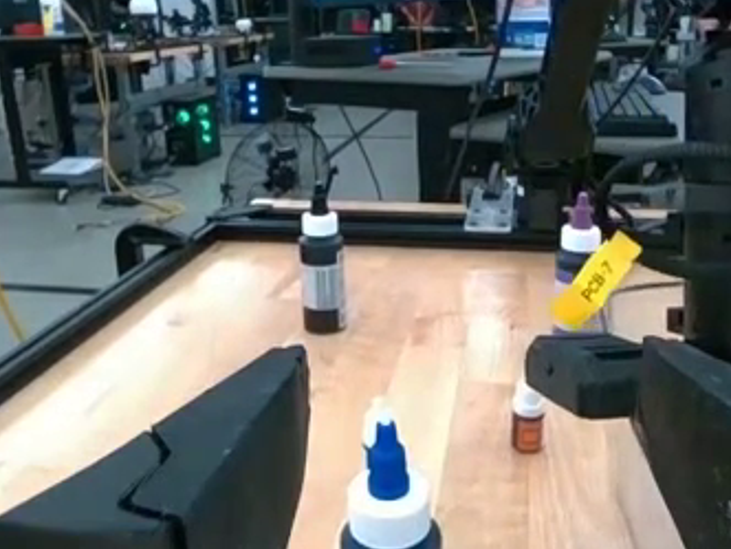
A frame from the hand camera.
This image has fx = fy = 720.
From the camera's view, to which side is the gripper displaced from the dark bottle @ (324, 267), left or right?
Right
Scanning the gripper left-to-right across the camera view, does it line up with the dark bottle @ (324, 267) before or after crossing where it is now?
Before
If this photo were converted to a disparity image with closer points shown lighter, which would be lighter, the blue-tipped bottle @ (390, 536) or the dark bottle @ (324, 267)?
The blue-tipped bottle
